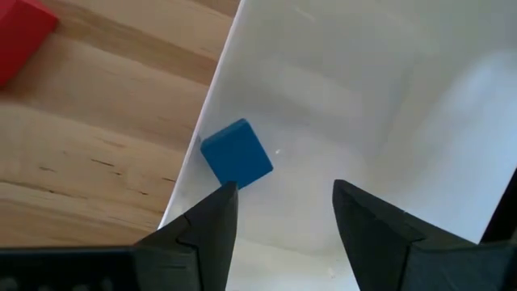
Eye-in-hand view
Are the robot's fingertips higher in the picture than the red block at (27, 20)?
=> No
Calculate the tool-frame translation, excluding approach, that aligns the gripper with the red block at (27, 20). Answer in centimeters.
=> 12.4 cm left, 6.8 cm up
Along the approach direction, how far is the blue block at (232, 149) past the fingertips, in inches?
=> 1.5 in
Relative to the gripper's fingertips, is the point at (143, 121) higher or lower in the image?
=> Higher
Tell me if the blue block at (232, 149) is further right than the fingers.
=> No
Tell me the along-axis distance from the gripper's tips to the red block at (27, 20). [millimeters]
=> 42 mm
